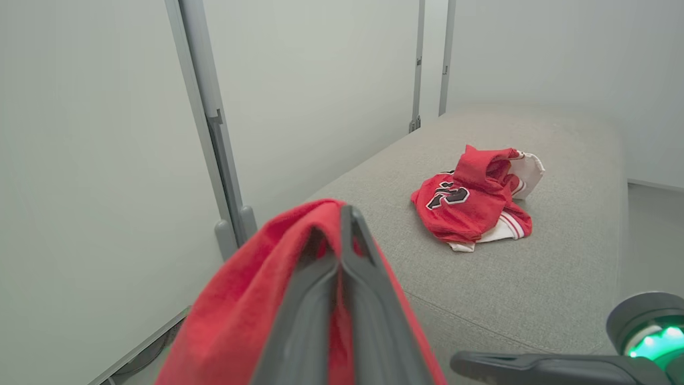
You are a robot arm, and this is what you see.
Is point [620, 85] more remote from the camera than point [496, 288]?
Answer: Yes
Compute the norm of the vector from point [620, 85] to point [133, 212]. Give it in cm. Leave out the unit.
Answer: 149.5
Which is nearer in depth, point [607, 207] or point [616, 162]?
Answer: point [607, 207]
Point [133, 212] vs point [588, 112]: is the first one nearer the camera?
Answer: Yes
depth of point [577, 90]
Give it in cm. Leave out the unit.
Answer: 116.2
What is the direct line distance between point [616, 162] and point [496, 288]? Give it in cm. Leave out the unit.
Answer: 60.6
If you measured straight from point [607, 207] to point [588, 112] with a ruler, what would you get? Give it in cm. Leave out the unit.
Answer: 82.0
